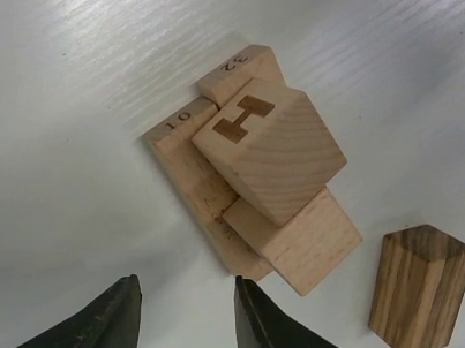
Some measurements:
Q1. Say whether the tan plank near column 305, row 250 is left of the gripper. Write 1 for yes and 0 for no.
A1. 0

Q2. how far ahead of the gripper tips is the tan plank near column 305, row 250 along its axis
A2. 0.8 centimeters.

